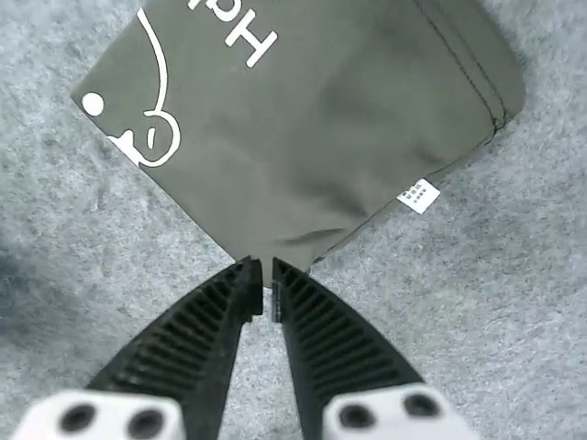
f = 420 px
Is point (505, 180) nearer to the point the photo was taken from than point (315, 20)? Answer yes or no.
no

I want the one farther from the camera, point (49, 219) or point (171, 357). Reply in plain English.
Between point (49, 219) and point (171, 357), the object deeper in the scene is point (49, 219).

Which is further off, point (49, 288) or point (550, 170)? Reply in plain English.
Between point (550, 170) and point (49, 288), the one that lies farther from the camera is point (49, 288).

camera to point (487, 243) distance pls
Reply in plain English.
Point (487, 243) sits 9.3 inches from the camera.

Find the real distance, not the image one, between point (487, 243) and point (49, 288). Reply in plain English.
The actual distance between point (487, 243) and point (49, 288) is close to 10.4 inches.

